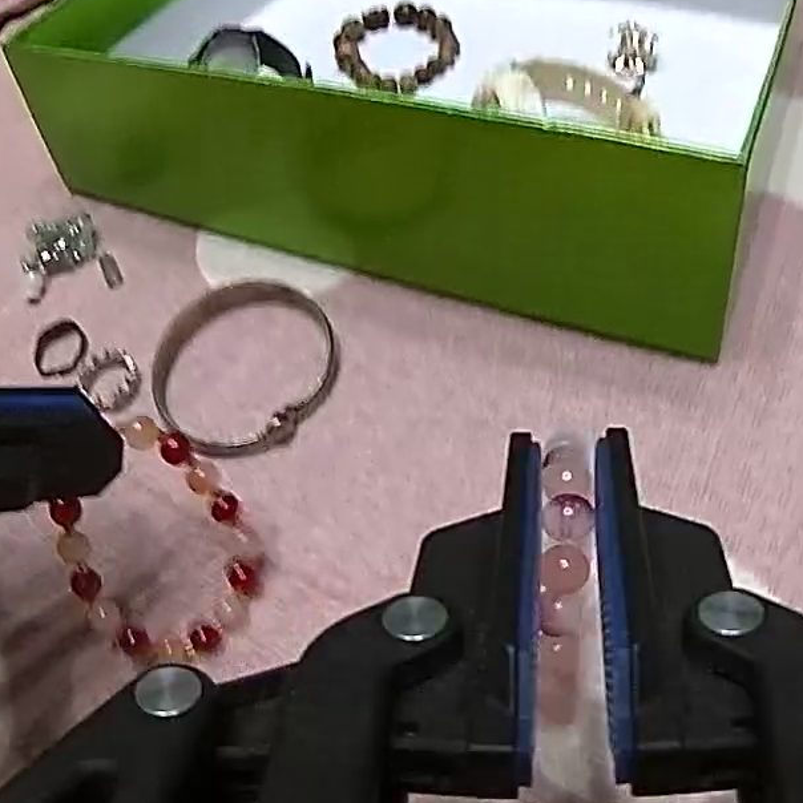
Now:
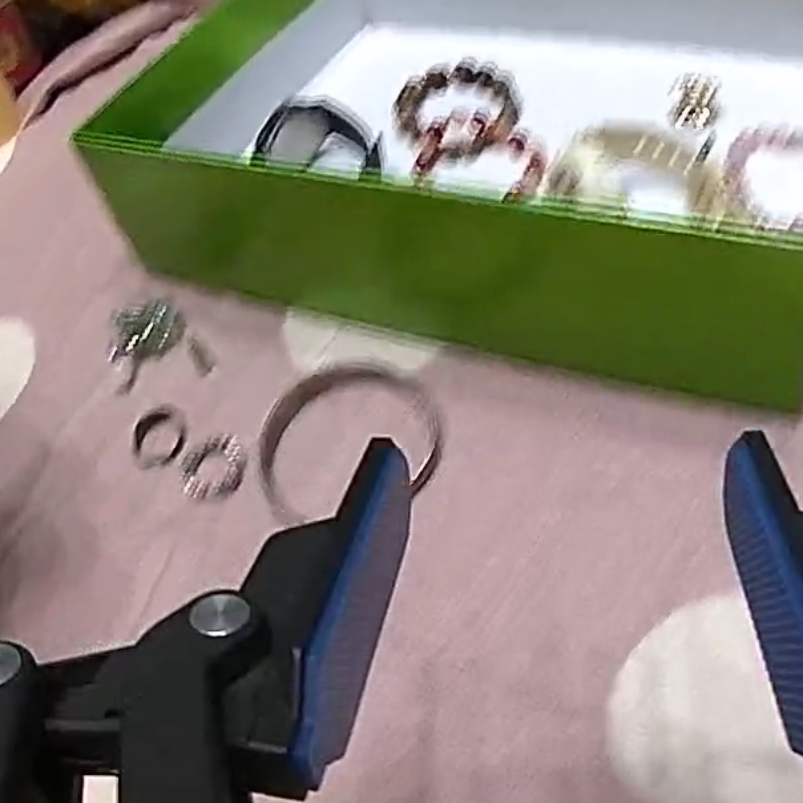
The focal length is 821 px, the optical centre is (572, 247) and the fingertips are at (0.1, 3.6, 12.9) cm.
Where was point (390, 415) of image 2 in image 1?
[289, 336]
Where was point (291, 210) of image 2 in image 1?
[209, 119]
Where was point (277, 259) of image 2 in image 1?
[196, 177]
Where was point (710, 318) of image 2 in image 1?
[620, 245]
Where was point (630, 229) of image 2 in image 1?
[540, 133]
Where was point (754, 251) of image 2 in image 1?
[666, 172]
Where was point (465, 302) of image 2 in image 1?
[379, 228]
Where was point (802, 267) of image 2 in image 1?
[720, 202]
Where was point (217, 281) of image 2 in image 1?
[135, 200]
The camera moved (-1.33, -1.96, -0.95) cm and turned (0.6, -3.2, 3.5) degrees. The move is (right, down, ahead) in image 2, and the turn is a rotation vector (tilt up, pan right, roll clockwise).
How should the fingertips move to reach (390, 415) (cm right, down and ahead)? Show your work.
Match in image 1: (289, 336)
Lens distortion: small
Without the rotation = (289, 336) rotated by (-0.6, 3.2, -3.5) degrees = (345, 359)
Disparity in y = 359 − 415 = -56 px
Pixels from centre = 359 − 247 = 112 px
Depth = (focal length × move down − pixels from centre × move ahead) / disparity = (821 × (-1.96) − 112 × (-0.95)) / (-56) = (-1609.16 − (-106.4)) / (-56) = -1502.76 / (-56) = 26.8 cm
Right of the camera ≈ -6.1 cm
Down from the camera ≈ 5.6 cm
Offset = (right, down, depth) − fingertips = (-6.1, 5.6, 26.8) − (0.1, 3.6, 12.9) = (-6.2, 2.0, 13.9) cm
Between the fingers? no
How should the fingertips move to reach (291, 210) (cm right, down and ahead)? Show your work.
Match in image 1: (209, 119)
Lens distortion: too large to triangulate
Depth ≈ 25.0 cm
Right of the camera ≈ -8.9 cm
Down from the camera ≈ -1.2 cm
Offset = (right, down, depth) − fingertips = (-8.9, -1.2, 25.0) − (0.1, 3.6, 12.9) = (-9.0, -4.8, 12.1) cm
Between the fingers? no
